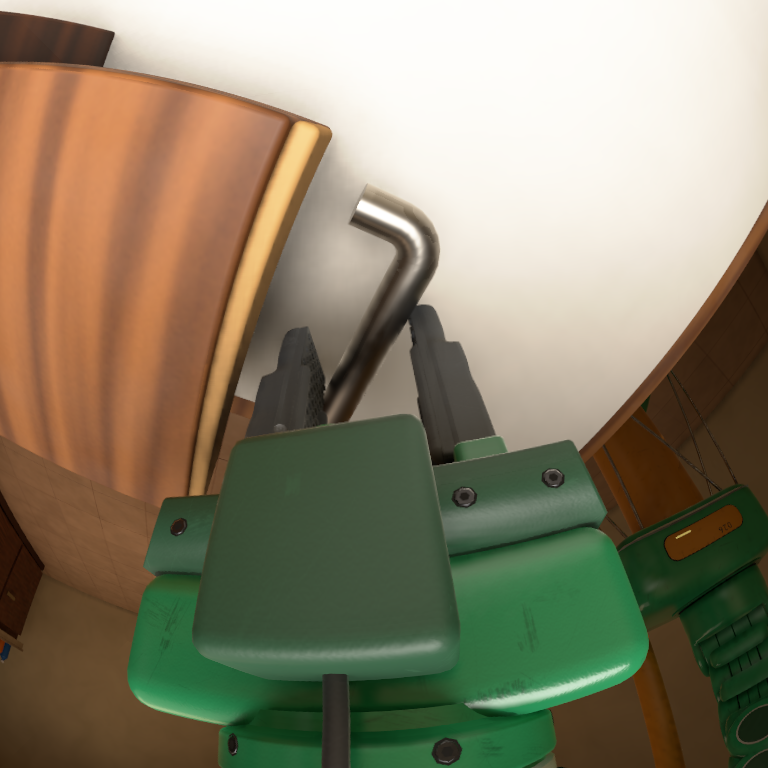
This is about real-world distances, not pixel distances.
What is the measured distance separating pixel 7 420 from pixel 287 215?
13.7 centimetres

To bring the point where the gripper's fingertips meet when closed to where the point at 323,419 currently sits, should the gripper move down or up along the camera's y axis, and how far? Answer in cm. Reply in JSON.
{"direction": "down", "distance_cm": 3.0}

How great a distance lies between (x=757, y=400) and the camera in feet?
3.824

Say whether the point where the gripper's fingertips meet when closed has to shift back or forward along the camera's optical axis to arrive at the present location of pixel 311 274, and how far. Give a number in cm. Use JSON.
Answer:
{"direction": "forward", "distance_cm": 3.2}

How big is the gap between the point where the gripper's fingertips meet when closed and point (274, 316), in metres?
0.072

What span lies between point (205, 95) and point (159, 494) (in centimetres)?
12.8

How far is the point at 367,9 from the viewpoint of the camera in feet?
0.358

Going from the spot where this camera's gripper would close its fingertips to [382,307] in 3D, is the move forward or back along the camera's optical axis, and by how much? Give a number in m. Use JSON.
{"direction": "back", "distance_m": 0.022}

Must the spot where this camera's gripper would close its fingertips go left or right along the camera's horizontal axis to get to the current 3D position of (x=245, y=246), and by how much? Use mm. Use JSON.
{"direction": "left", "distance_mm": 21}

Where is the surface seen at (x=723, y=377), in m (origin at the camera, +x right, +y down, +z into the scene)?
(1.581, -0.030, 1.273)

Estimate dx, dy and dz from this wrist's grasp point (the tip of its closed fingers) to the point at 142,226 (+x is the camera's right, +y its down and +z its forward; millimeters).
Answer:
(-44, -17, -92)

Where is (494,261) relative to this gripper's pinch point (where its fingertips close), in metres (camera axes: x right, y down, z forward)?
(0.067, -0.048, 0.032)

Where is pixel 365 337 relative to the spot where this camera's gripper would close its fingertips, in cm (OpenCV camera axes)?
(0.1, -0.1, -1.5)

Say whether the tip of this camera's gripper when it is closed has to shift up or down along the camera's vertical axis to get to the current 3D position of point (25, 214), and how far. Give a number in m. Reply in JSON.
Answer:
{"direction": "up", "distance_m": 0.025}

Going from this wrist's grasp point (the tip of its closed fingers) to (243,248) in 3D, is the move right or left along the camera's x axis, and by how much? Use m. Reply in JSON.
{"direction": "left", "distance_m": 0.022}

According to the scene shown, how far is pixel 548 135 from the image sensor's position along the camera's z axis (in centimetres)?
14.7

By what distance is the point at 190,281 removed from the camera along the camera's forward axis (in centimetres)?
7.5

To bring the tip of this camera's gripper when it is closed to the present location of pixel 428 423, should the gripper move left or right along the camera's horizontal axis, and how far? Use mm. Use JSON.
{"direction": "right", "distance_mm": 20}

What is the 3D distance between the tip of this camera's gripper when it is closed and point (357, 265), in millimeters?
54

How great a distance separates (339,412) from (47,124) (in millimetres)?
146
